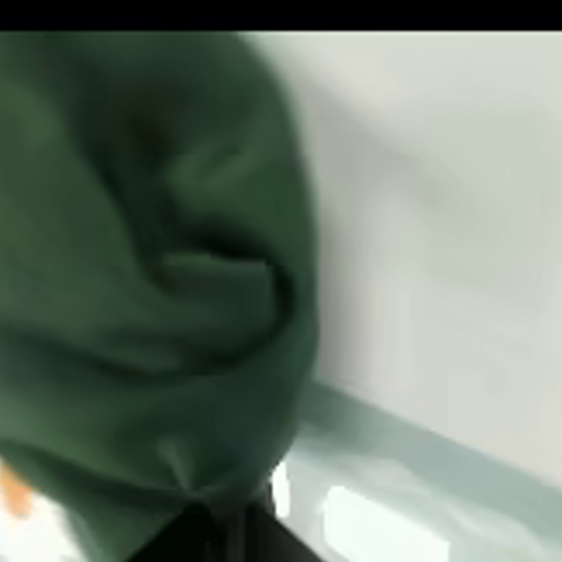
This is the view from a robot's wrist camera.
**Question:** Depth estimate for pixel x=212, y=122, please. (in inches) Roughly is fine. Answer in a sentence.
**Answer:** The distance from the camera to pixel x=212, y=122 is 9 in.

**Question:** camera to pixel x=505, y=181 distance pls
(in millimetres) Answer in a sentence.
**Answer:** The distance from the camera to pixel x=505, y=181 is 193 mm.

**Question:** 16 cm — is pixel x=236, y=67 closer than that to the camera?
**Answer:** No.

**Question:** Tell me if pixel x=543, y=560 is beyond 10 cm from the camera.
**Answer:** Yes.

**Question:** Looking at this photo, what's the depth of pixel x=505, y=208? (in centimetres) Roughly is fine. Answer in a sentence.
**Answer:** Pixel x=505, y=208 appears at a camera distance of 19 cm.

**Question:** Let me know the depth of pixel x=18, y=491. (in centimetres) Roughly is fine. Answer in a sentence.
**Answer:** Looking through the camera, pixel x=18, y=491 is about 43 cm away.

